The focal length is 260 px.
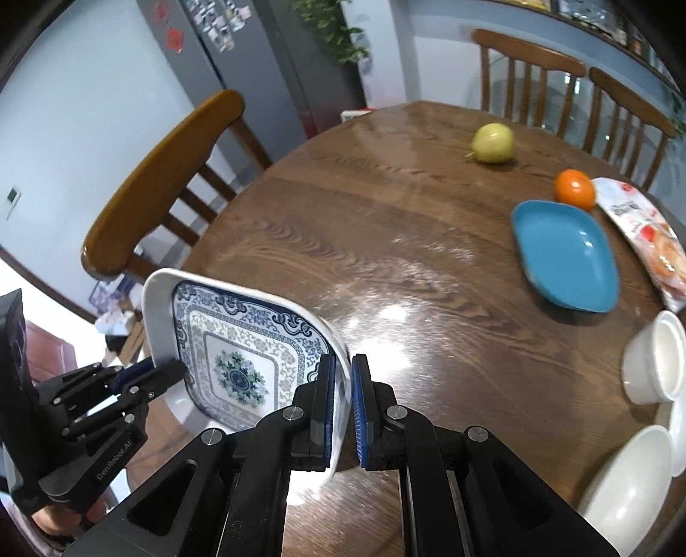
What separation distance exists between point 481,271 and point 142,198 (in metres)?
0.46

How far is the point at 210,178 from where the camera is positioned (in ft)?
1.39

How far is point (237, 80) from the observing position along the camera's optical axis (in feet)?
2.63

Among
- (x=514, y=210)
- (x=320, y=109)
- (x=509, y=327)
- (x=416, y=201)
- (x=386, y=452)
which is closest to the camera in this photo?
(x=386, y=452)

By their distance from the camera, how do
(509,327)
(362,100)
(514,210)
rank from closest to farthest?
1. (509,327)
2. (514,210)
3. (362,100)

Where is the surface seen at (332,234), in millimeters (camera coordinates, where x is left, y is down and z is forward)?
(9, -66, 291)

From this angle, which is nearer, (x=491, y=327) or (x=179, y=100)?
(x=491, y=327)

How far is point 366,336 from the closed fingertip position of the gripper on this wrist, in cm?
9.9

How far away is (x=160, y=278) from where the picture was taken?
137 mm

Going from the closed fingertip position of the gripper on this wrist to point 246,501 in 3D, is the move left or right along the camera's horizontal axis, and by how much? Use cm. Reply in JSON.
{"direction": "left", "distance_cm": 2.3}

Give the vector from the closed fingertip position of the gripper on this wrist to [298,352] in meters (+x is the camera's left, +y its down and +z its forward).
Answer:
(0.024, -0.005, 0.007)

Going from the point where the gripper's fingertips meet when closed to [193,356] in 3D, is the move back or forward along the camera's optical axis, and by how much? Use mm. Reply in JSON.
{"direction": "forward", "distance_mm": 31}

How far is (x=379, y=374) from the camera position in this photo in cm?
20.8

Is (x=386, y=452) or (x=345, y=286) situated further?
(x=345, y=286)

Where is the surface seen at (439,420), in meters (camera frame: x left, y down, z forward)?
(-0.076, 0.098, 0.179)

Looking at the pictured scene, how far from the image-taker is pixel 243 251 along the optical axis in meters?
0.32

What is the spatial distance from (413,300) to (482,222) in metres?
0.12

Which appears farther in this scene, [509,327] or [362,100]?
[362,100]

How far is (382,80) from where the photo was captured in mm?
936

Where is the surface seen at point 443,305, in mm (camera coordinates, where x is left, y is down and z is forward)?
(-91, 11, 221)

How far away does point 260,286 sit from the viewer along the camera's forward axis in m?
0.28

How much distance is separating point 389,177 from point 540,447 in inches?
13.37

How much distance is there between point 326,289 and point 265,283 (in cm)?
7.3

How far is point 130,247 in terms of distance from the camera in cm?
28.1

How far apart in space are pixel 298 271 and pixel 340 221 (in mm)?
77

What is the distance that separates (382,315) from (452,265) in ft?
0.28

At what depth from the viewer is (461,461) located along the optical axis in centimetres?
6.1
